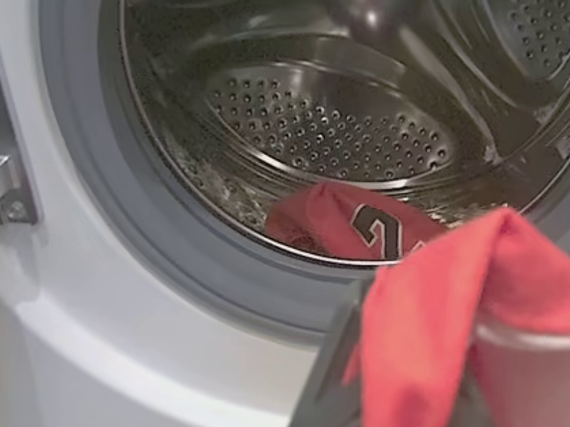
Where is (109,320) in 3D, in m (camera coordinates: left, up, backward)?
(0.107, -0.067, -0.443)

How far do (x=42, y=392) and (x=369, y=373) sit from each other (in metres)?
0.42

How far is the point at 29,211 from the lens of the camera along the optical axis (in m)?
0.40

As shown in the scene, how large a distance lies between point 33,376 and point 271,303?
0.508ft

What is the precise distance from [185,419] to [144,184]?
163 millimetres

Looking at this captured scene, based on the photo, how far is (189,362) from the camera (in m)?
0.46

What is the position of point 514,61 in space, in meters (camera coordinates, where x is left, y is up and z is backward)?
(-0.237, 0.159, -0.672)

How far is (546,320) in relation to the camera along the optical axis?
8.9cm

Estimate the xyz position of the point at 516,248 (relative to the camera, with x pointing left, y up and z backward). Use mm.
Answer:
(-31, -5, -87)

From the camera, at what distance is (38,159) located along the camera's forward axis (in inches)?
15.30

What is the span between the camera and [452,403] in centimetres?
7.6

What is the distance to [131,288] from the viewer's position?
0.43m

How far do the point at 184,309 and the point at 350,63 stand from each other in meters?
0.39

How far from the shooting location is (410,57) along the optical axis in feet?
2.34

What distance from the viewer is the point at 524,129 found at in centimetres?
70.0

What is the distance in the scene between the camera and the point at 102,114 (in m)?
0.37

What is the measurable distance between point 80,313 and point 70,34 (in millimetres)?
177
